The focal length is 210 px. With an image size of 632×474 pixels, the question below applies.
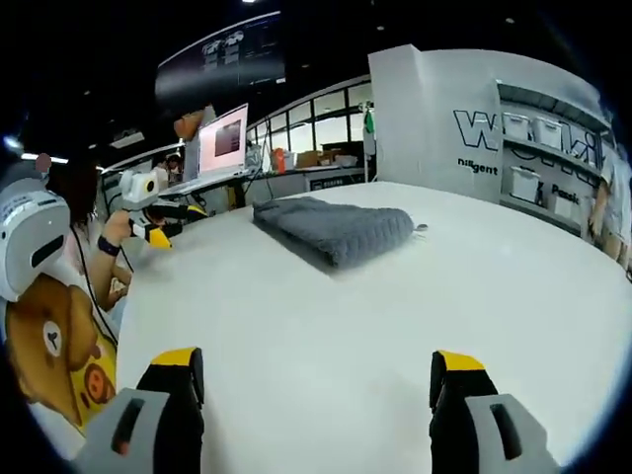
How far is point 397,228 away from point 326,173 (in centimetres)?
217.1

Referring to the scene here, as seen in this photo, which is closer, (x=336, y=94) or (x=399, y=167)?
(x=399, y=167)

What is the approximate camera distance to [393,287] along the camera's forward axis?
0.24 meters

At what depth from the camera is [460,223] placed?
0.43 m

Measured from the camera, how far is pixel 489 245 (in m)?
0.31

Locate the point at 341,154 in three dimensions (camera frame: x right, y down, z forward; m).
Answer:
(0.352, -1.508, 2.907)

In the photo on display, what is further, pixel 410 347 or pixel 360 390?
pixel 410 347

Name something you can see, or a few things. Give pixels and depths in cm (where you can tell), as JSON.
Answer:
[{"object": "towel", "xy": [336, 227]}, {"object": "desk", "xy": [346, 316], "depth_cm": 20.1}, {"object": "laptop", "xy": [222, 143], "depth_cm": 64.6}]

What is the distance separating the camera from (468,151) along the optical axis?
1.66m

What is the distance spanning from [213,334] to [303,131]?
5024mm

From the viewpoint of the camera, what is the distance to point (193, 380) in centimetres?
6.8

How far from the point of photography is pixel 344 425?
0.10 meters

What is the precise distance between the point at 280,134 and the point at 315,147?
1349 mm

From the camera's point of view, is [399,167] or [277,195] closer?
[277,195]

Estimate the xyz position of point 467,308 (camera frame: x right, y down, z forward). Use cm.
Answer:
(16.6, 6.2, 18.2)

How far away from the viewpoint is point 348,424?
0.335 ft

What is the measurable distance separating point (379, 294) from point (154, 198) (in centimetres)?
45.1

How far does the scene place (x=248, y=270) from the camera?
30.2cm
